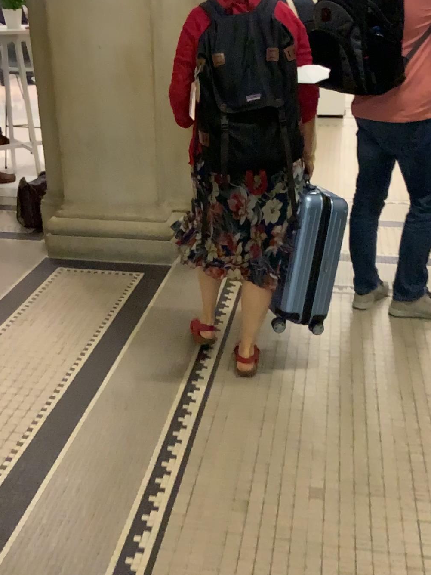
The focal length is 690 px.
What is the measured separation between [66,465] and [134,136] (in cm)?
192

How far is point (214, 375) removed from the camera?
272 cm

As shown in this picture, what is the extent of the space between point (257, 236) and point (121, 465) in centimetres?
89

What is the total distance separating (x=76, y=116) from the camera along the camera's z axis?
356 cm

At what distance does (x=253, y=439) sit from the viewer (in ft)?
7.69

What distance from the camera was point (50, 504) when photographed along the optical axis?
2050 millimetres

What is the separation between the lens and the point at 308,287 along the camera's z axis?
2.53m

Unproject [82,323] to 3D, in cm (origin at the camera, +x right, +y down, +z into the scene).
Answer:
(-60, 16, 312)

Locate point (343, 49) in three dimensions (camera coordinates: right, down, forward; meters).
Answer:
(0.48, -0.90, 2.59)

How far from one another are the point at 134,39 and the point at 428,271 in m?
1.88

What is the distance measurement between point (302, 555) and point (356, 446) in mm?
532

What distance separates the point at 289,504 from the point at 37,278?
2050 mm

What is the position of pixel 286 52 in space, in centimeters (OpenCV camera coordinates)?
(22, -73, 215)

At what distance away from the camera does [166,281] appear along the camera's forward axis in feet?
11.7

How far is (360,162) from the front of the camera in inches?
119

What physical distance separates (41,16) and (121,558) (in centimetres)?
265

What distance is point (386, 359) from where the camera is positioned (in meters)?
2.79

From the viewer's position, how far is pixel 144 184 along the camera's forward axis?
3682 millimetres
